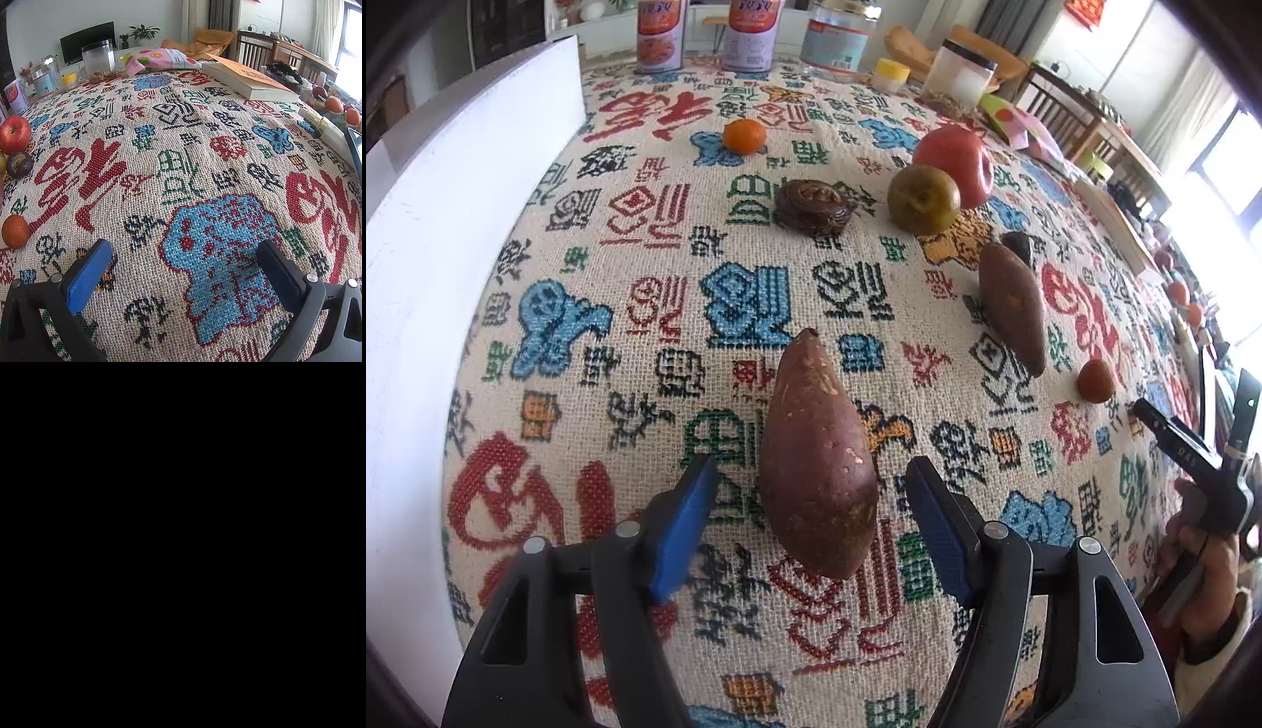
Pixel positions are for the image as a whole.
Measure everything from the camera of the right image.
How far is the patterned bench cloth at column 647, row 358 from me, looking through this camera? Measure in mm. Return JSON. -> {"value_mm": 140}
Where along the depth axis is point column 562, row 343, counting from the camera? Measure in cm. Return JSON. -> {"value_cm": 13.3}
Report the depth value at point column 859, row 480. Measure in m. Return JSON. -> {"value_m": 0.102}
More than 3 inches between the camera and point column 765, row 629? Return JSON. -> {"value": true}
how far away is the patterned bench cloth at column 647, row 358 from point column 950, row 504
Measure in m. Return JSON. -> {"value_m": 0.130}
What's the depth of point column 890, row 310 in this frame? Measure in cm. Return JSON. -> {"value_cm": 17.7}
